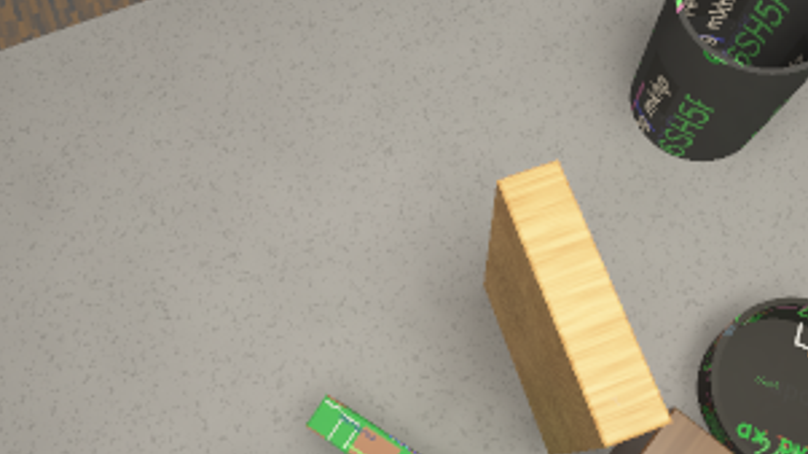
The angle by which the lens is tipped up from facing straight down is 20°.
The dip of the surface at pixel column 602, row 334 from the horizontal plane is 0°.
